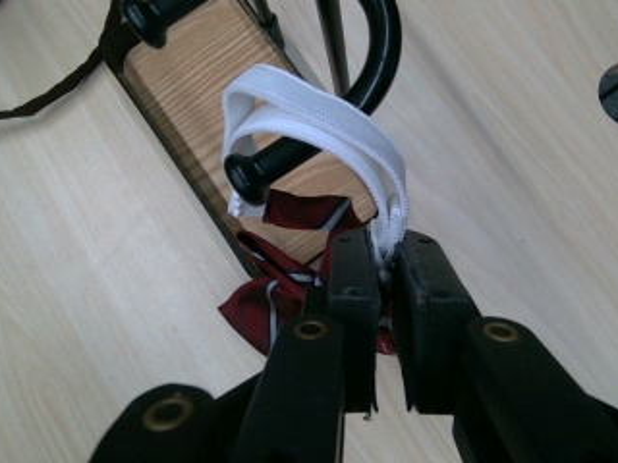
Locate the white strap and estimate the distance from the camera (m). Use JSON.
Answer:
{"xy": [317, 116], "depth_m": 0.077}

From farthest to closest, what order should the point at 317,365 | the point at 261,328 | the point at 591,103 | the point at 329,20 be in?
the point at 591,103 > the point at 261,328 > the point at 329,20 > the point at 317,365

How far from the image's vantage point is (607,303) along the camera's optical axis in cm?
26.3

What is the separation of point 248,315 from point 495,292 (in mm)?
161

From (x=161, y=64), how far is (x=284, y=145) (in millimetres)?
262

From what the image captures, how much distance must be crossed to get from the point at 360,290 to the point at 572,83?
29.4 centimetres

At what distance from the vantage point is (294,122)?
7.8 centimetres

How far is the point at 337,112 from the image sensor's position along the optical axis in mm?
77

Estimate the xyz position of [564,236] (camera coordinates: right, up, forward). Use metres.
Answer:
(0.173, -0.003, 0.271)

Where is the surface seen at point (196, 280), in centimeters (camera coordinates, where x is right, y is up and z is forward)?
(-7.5, -3.3, 28.9)

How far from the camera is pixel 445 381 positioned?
0.241 feet

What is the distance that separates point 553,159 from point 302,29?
0.655 feet

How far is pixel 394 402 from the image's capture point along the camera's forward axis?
269 mm

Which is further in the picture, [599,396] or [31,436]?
[31,436]

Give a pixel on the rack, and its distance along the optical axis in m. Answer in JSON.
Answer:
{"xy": [369, 72], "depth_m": 0.078}

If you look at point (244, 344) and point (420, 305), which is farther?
point (244, 344)

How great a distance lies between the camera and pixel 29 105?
30.0 centimetres

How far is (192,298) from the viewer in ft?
0.943

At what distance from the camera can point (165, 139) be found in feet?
0.968
